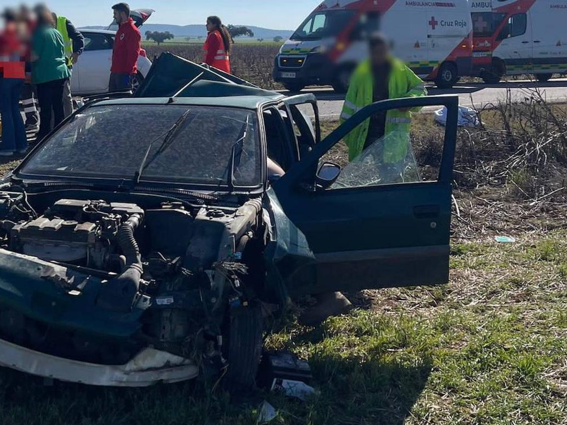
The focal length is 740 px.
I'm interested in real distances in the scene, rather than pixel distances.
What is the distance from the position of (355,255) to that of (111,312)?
1741 millimetres

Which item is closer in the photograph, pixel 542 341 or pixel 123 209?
pixel 123 209

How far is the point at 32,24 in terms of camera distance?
3124 millimetres

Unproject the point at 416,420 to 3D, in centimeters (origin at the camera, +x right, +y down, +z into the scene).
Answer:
(68, 106, 380)

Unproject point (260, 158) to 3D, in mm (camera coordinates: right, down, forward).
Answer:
(-140, -336, 4580)

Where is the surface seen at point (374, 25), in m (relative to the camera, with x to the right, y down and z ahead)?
(0.68, -1.41, 5.63)

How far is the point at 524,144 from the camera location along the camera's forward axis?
9771mm

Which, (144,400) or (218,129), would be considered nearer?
(144,400)

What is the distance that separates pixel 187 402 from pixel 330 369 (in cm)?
92

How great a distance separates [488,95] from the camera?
60.5 feet

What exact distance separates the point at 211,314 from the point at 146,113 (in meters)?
1.94

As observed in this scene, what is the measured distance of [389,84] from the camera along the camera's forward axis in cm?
613

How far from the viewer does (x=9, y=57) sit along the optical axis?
313 inches

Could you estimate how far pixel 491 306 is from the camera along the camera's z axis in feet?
17.7

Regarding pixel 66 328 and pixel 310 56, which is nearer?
pixel 66 328

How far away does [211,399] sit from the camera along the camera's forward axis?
3.69m

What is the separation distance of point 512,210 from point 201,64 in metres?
3.71

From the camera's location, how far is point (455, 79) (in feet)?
67.1

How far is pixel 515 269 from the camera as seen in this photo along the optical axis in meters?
6.15

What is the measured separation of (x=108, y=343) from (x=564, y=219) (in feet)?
18.7

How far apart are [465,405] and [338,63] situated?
2.79m

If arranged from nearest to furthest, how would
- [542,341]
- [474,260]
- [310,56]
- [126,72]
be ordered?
[542,341] → [474,260] → [126,72] → [310,56]

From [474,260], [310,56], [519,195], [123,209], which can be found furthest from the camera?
[310,56]
